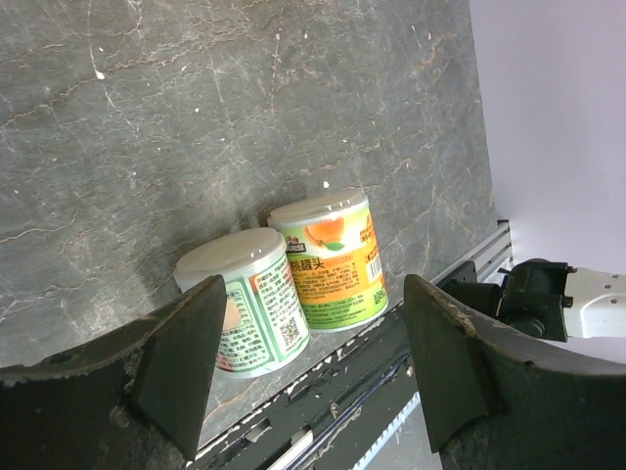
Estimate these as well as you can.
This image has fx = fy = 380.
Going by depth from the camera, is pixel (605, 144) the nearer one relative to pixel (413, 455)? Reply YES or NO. NO
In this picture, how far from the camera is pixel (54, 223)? Looks like 19.3 cm.
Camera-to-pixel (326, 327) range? I'd say 26.9 cm.
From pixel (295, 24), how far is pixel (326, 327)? Straight line: 25.7 cm.
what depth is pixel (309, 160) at The camera is 33.6 cm from pixel (309, 160).
